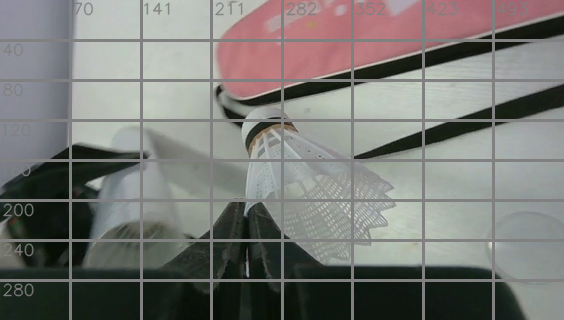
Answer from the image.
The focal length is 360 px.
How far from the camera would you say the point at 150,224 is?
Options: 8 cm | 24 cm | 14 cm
24 cm
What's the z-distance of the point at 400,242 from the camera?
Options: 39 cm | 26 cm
39 cm
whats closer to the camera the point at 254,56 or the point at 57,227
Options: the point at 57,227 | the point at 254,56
the point at 57,227
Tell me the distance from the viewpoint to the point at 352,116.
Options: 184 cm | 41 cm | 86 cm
41 cm
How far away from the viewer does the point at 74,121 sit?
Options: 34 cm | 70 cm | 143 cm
70 cm
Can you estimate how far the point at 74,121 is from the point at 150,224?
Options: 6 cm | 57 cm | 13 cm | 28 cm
57 cm
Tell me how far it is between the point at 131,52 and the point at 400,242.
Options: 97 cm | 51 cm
51 cm
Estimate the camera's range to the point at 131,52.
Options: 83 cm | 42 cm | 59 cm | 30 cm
59 cm
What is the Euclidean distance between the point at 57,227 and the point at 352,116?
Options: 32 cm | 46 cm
32 cm
